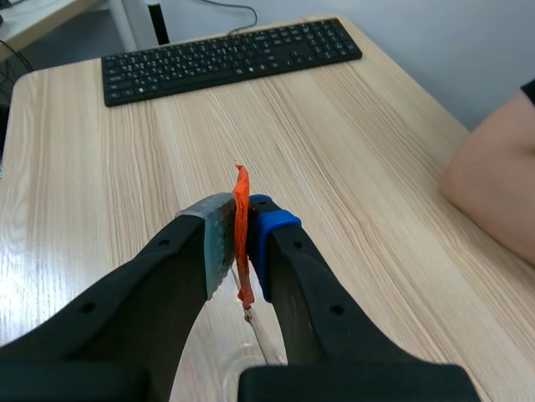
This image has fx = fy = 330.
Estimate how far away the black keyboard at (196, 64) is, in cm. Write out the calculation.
Actual span ≈ 41.7 cm
Endpoints: (102, 82), (350, 35)
Apparent span = √((350 - 102)² + (82 - 35)²) = 252 px
Depth = focal length · actual span / apparent span = 330 · 41.7 / 252 = 54.6 cm
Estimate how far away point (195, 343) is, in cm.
28.9
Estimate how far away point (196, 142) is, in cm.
44.0
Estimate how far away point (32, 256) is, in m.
0.343
